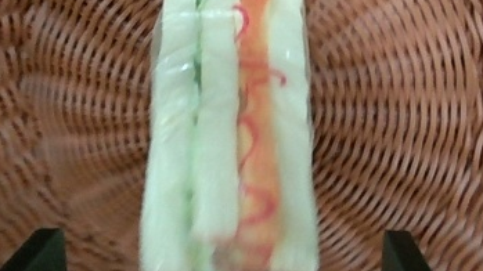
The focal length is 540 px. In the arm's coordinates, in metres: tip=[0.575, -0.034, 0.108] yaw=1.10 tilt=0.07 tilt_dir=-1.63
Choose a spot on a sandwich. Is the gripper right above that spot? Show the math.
Sandwich: pixel (230, 129)
Spot straight below the gripper: (228, 238)
Offset right in the picture ≈ 0.002 m
Offset up in the picture ≈ 0.036 m
Picture right, in the arm's axes = (cos(yaw), sin(yaw)) = (cos(1.10), sin(1.10)) = (0.454, 0.891)
Picture up, in the arm's axes = (-sin(yaw), cos(yaw)) = (-0.891, 0.454)
Move = offset right · picture right + offset up · picture up = 0.002 · (0.454, 0.891) + 0.036 · (-0.891, 0.454) = (-0.031, 0.018) m
Goal = tip + move = (0.575, -0.034) + (-0.031, 0.018) = (0.544, -0.016) m
Length of the move = √((-0.031)² + 0.018²) = 0.036 m
Lined up (within 0.02 m)? 0.036 ≥ 0.02, so no
